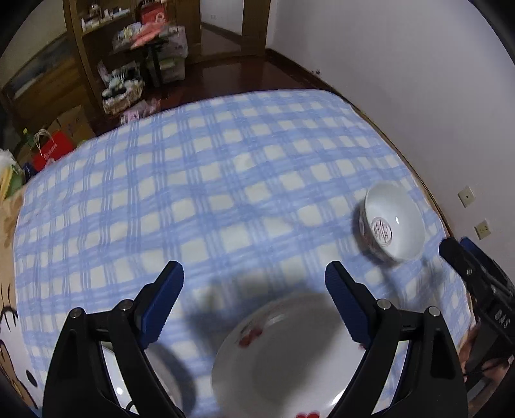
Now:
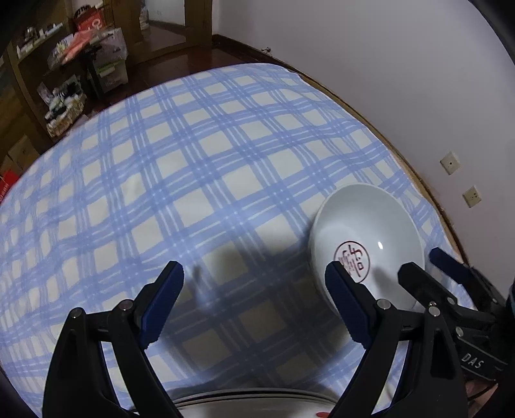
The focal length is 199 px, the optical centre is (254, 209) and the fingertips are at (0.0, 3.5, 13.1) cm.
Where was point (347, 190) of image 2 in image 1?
[382, 185]
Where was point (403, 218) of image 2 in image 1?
[417, 216]
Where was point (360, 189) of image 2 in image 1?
[389, 187]
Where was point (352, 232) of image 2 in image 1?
[382, 214]
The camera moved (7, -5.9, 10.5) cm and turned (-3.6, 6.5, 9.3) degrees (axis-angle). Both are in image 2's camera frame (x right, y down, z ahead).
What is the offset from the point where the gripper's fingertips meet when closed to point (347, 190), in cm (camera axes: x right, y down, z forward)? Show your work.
Same point in image 1: (382, 185)
Lens distortion: too large to triangulate
Depth by eye ≈ 14.0 cm
Right of the camera ≈ 7.1 cm
Down from the camera ≈ -1.5 cm
Offset = (right, down, depth) − fingertips = (7.1, -1.5, 14.0) − (0.0, 3.5, 13.1) = (7.1, -5.0, 0.9) cm
Between the fingers? no
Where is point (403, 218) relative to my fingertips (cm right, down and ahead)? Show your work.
Same point in image 1: (417, 216)
Lens distortion: too large to triangulate
Depth by eye ≈ 14.0 cm
Right of the camera ≈ 13.2 cm
Down from the camera ≈ 0.8 cm
Offset = (right, down, depth) − fingertips = (13.2, 0.8, 14.0) − (0.0, 3.5, 13.1) = (13.2, -2.7, 0.9) cm
Between the fingers? no
